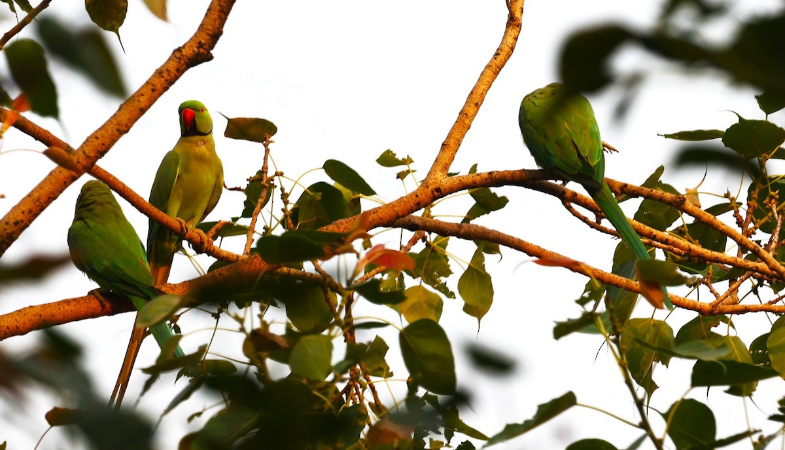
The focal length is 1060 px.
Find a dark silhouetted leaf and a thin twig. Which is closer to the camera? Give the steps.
Dark silhouetted leaf: pixel (83, 54), depth ≈ 86.0 cm
Thin twig: pixel (261, 196), depth ≈ 172.3 cm
Compare the depths: 86.0 < 172.3
Closer: dark silhouetted leaf
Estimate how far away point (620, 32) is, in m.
0.809
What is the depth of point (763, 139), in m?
1.775
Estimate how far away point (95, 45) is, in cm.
86.4
